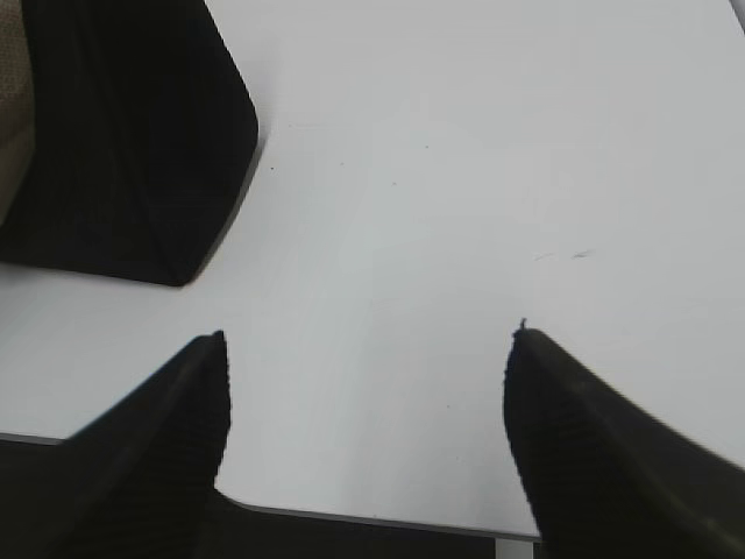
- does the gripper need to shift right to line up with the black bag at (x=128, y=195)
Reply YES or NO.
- NO
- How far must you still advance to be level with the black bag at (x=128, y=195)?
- 216 mm
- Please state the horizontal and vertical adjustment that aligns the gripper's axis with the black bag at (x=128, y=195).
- left by 133 mm; down by 29 mm
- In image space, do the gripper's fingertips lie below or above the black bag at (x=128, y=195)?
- below
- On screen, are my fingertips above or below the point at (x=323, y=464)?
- above
